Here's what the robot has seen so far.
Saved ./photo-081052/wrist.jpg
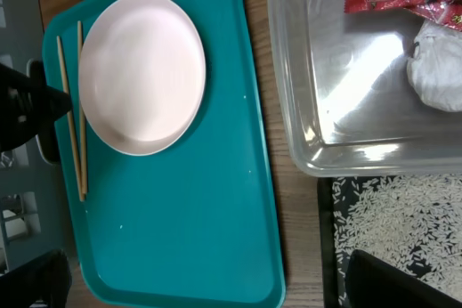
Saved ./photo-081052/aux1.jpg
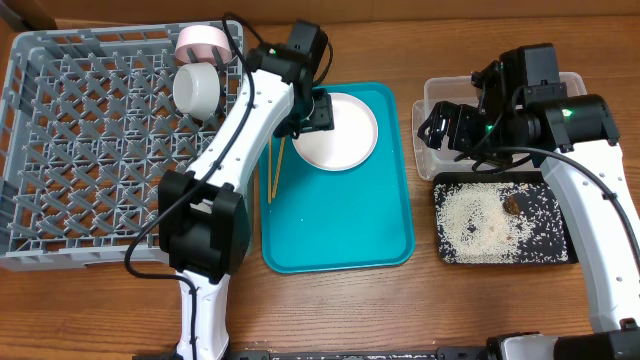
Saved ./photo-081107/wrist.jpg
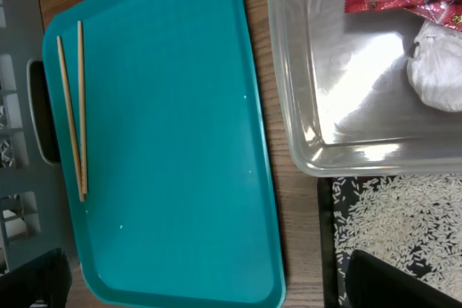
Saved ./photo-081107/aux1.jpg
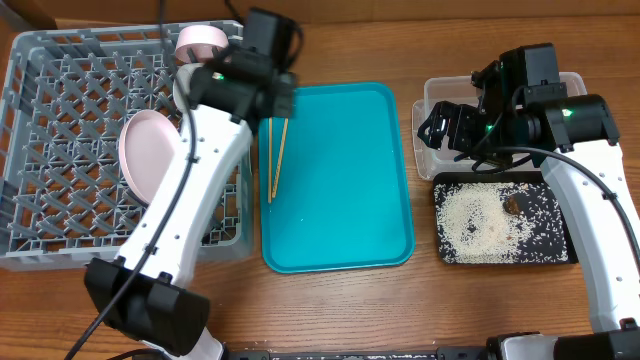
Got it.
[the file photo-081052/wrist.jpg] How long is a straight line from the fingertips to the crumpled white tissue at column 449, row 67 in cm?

23.0

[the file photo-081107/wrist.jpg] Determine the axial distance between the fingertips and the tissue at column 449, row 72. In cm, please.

14.3

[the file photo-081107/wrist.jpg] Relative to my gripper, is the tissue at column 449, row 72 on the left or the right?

right

